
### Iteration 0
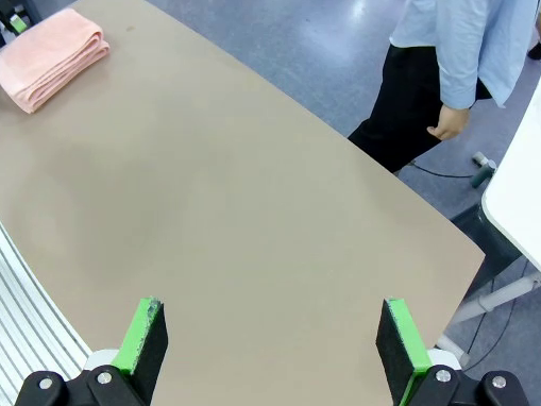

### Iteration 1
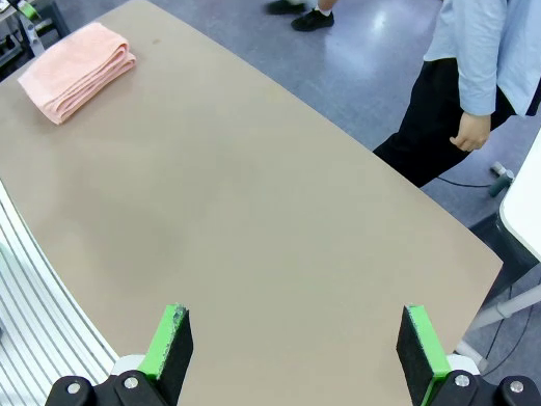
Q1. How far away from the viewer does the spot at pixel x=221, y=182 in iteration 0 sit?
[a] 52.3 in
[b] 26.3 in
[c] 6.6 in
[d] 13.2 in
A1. [b] 26.3 in

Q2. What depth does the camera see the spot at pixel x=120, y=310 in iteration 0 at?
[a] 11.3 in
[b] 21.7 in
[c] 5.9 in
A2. [b] 21.7 in

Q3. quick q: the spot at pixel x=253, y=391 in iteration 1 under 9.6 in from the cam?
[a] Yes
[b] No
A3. [b] No

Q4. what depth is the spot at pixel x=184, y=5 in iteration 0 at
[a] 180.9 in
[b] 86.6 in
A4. [b] 86.6 in

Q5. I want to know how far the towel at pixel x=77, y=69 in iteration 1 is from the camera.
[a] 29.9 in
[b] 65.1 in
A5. [a] 29.9 in

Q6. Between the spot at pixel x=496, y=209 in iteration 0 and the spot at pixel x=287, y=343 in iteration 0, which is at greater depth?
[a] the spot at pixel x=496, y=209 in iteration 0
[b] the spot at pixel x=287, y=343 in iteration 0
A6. [a] the spot at pixel x=496, y=209 in iteration 0

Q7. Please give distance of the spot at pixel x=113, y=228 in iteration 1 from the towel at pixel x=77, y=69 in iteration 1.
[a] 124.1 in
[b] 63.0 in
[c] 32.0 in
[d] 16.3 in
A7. [d] 16.3 in

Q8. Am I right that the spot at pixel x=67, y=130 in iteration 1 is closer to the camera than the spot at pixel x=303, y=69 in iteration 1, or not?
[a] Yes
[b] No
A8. [a] Yes

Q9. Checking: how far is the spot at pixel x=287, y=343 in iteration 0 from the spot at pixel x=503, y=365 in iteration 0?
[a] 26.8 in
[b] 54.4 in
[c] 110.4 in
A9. [b] 54.4 in

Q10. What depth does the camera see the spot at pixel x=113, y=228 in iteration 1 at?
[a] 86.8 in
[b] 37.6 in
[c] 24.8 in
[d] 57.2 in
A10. [c] 24.8 in

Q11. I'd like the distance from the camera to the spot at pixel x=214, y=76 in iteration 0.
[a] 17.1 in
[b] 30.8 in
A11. [b] 30.8 in

